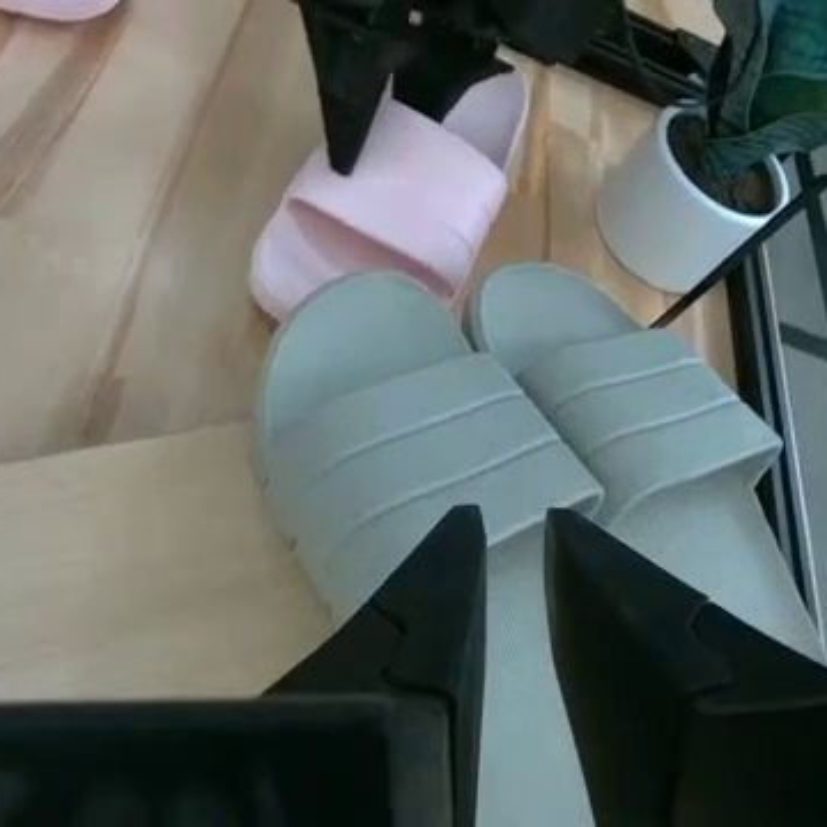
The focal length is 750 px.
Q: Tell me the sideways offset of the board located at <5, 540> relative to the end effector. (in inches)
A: 6.3 in to the left
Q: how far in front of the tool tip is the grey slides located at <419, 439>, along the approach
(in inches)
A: 5.5 in
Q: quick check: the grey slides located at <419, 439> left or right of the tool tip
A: Left
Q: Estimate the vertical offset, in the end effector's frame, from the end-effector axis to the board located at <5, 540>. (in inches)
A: 2.8 in down
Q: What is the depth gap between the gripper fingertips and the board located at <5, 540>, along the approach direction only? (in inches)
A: 4.6 in
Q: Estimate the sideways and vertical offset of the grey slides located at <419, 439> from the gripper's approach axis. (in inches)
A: 1.0 in to the left, 1.7 in down
